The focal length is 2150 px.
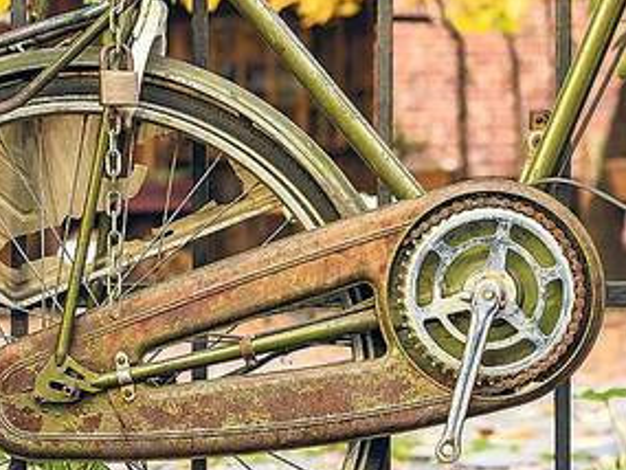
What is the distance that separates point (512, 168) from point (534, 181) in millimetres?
12809

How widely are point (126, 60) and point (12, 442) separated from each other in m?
0.59

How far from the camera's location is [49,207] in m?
3.35

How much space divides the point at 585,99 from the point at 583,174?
12609mm

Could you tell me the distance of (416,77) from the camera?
641 inches

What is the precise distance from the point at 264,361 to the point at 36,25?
2.03ft

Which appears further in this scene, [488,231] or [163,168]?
[163,168]

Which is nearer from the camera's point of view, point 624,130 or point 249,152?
point 249,152

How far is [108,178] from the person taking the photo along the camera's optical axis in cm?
320

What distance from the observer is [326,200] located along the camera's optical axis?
3.22 m

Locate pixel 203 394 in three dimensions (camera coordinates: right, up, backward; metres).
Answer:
(-0.16, -0.24, -3.20)

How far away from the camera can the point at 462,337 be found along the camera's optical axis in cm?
312

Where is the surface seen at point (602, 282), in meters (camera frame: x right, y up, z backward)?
(0.43, -0.07, -3.15)

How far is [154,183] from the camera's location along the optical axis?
13802 mm

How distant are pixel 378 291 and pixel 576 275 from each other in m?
0.29

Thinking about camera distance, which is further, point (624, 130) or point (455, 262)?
point (624, 130)

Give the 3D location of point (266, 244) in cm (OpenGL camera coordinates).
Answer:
(-7, -1, -322)

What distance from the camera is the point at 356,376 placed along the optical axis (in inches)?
125

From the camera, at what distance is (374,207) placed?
3219 mm

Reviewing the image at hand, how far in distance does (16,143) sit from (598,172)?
39.3 ft

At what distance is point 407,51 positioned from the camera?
1633cm
